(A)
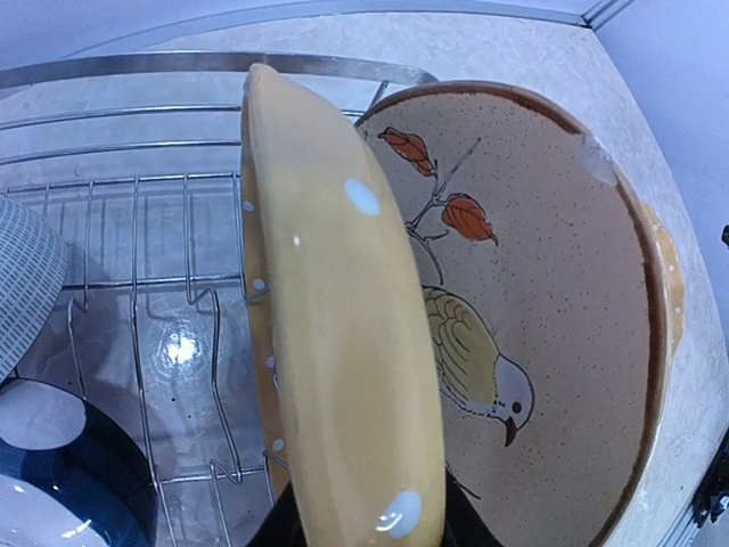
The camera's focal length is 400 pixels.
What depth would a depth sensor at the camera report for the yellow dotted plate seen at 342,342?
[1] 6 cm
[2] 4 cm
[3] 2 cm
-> [1] 6 cm
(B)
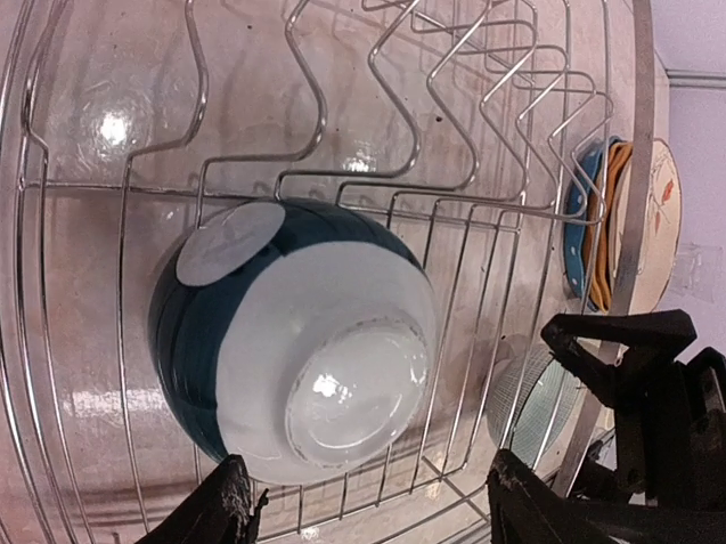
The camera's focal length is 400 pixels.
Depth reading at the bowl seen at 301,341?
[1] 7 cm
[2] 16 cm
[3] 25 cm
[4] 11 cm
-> [4] 11 cm
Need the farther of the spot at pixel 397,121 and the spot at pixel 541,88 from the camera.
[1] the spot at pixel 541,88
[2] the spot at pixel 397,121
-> [1] the spot at pixel 541,88
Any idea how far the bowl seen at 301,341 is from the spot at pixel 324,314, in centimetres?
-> 1 cm
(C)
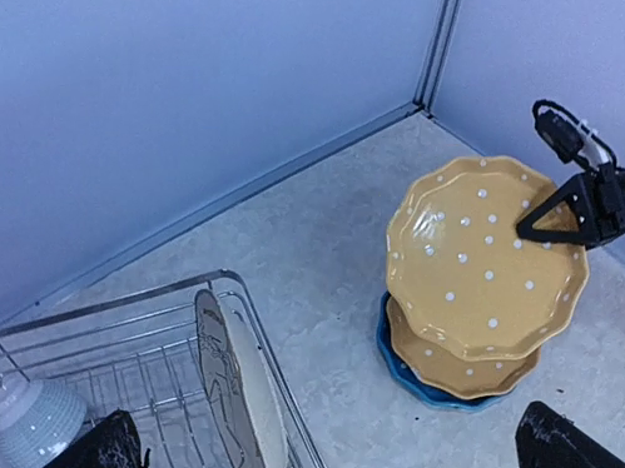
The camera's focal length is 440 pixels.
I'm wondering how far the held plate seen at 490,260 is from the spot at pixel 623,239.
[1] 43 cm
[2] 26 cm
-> [1] 43 cm
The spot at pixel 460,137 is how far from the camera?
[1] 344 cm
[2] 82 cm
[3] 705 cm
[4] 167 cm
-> [2] 82 cm
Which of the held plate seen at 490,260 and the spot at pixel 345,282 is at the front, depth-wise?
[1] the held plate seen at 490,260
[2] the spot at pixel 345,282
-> [1] the held plate seen at 490,260
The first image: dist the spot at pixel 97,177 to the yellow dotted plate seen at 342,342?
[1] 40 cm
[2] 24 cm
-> [2] 24 cm
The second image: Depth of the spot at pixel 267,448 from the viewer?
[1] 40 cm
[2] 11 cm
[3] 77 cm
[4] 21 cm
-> [2] 11 cm
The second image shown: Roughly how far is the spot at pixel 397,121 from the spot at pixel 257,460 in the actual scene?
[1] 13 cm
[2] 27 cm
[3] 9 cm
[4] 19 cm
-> [4] 19 cm
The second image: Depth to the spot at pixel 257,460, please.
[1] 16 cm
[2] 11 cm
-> [2] 11 cm
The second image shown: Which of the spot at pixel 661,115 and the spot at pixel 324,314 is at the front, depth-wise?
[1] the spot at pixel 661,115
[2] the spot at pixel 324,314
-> [2] the spot at pixel 324,314
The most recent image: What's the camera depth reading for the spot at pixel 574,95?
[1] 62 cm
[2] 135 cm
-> [1] 62 cm
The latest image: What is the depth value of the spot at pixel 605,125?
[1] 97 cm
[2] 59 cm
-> [2] 59 cm
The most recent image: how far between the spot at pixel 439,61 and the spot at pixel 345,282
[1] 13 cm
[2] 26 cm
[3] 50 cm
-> [3] 50 cm
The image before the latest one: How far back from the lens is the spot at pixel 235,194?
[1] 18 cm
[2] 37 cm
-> [1] 18 cm
